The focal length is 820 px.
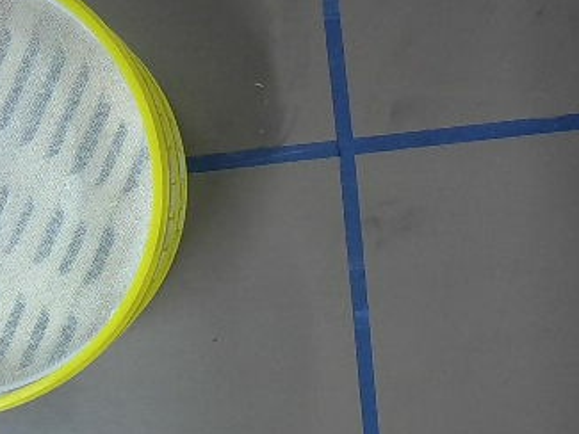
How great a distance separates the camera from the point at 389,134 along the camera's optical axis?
1.652ft

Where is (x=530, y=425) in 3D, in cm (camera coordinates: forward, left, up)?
(52.2, -15.4, -13.4)

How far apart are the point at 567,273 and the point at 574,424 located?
99mm

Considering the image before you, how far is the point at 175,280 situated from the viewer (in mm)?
503

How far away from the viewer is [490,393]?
51.9 centimetres

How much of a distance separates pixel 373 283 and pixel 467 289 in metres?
0.059

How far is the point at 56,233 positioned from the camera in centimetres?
41.0

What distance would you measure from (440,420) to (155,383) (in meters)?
0.182

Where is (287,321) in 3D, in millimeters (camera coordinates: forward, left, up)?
(509, 1, -65)

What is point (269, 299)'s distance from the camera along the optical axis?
19.96 inches

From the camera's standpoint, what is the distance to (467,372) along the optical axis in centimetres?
51.7

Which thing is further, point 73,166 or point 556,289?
point 556,289

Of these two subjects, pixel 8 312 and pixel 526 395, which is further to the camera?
pixel 526 395

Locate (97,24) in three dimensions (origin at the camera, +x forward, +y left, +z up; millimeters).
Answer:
(370, 85, 86)

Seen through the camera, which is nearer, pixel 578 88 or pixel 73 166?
pixel 73 166

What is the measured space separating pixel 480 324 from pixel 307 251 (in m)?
0.118

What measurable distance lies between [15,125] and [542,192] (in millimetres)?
310

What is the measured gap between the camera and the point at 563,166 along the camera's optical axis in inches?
20.10

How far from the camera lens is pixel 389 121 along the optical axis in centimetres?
50.3

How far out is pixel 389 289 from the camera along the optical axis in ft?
1.675

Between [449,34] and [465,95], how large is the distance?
0.037m
